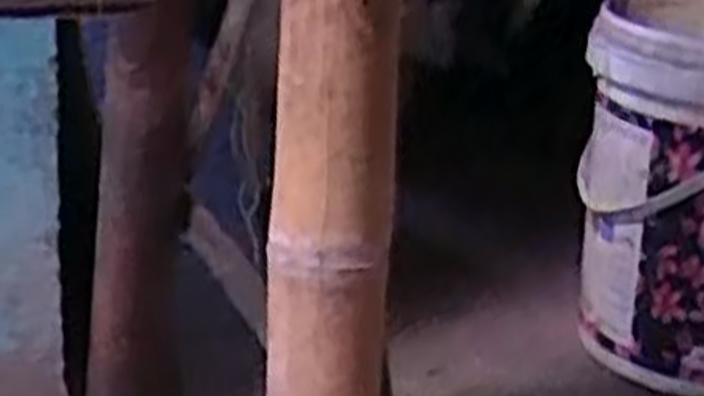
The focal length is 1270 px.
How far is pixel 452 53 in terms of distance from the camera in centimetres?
194.4

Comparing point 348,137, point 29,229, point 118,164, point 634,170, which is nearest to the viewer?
point 348,137

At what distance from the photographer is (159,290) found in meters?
1.018

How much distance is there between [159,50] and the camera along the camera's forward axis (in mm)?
911

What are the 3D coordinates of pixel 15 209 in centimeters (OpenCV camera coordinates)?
(-27.9, 0.9, 105.1)

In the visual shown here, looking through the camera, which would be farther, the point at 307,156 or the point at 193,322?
the point at 193,322

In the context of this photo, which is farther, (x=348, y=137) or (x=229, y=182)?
(x=229, y=182)

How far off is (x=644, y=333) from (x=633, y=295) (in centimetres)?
4.4

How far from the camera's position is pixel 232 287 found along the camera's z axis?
0.911m

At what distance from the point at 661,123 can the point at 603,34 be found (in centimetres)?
10.9

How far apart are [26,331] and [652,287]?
24.62 inches

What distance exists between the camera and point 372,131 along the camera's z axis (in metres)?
0.597

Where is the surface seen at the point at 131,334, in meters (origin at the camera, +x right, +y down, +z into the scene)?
(-0.177, 0.110, 1.018)

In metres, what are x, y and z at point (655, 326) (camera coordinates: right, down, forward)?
(0.315, 0.133, 1.321)

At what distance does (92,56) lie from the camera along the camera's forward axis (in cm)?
102.4

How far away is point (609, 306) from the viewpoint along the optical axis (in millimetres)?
1367

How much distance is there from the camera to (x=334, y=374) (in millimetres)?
607

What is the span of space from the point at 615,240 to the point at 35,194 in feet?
1.964

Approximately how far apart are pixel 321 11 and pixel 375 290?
0.453 feet

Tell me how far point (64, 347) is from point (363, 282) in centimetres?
56.9

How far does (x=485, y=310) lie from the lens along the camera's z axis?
5.113 feet

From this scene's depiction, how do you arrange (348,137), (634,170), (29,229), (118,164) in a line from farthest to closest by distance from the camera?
(634,170) > (29,229) > (118,164) > (348,137)

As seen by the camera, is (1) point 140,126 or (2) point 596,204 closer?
(1) point 140,126
